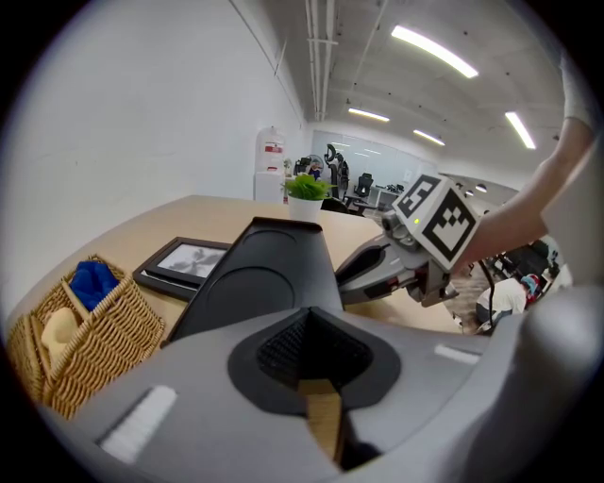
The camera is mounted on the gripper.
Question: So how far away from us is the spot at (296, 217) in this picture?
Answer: 16.0 in from the camera.

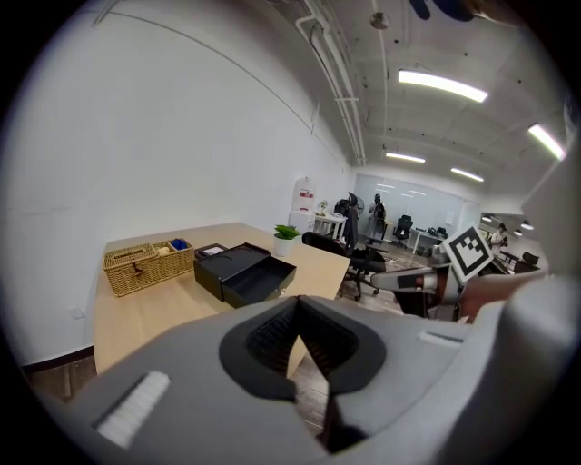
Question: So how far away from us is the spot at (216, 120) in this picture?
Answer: 30.1 in from the camera.

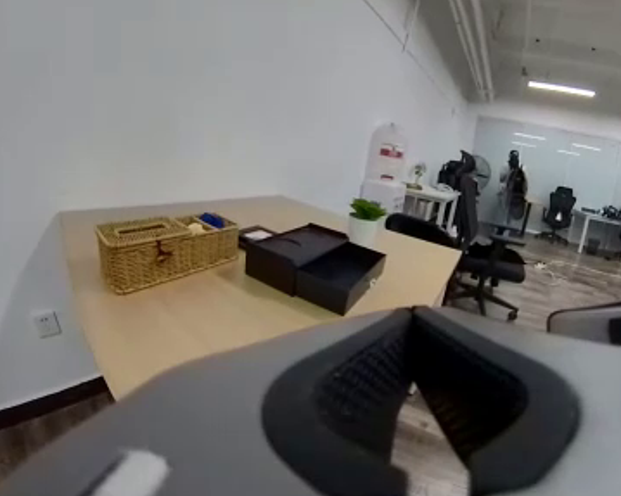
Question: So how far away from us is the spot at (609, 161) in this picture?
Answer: 95.8 in from the camera.

